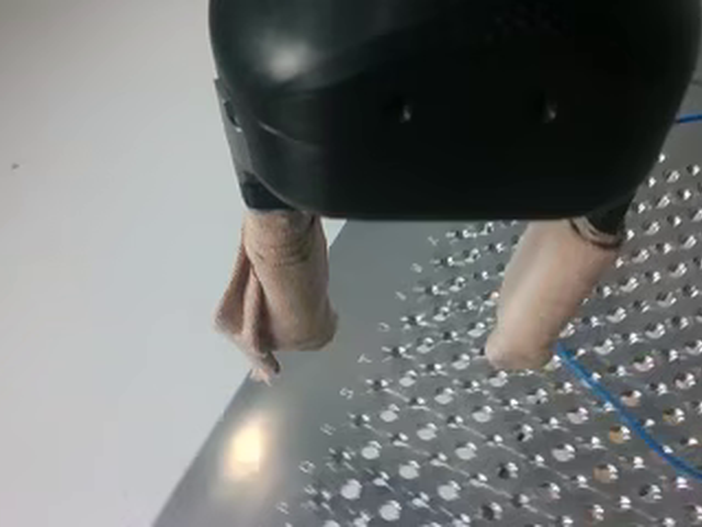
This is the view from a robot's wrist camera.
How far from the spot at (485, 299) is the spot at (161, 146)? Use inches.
about 8.5 in
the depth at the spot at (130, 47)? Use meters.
about 0.461 m
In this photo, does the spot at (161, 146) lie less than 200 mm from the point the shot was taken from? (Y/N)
N
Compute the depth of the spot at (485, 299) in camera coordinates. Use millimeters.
about 346 mm
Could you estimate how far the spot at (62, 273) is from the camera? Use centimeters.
about 36.9 cm
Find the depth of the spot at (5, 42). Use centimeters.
about 47.1 cm
